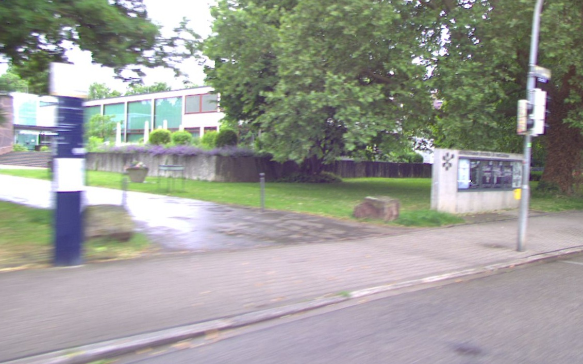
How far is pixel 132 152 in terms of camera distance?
108 ft

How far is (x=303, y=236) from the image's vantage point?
403 inches

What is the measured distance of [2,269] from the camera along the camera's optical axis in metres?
6.27

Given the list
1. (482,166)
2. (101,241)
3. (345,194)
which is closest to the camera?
(101,241)

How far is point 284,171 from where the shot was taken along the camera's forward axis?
31285 millimetres

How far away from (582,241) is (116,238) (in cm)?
975

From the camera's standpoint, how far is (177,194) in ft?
60.3

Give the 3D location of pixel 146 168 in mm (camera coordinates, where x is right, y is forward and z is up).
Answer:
(-9035, 31818, 839)

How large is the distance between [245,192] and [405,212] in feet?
27.6

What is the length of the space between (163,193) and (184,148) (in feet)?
35.1

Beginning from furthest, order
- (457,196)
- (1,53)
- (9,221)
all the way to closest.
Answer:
1. (457,196)
2. (1,53)
3. (9,221)

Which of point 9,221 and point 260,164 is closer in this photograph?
point 9,221

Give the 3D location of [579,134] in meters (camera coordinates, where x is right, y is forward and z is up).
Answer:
(12.01, 21.38, 1.90)

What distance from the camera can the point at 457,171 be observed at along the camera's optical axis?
14.6 meters

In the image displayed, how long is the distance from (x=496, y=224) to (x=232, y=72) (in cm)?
1280

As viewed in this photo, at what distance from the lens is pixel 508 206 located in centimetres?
1654

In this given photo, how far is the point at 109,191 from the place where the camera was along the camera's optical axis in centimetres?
1862

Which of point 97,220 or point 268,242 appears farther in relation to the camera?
point 268,242

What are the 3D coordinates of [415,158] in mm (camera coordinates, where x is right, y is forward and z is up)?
(10918, 45232, 2030)

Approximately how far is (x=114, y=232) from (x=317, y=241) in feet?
12.1

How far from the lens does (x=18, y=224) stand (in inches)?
357

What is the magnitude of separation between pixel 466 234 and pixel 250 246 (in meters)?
5.30

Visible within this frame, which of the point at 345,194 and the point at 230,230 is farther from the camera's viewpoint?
the point at 345,194
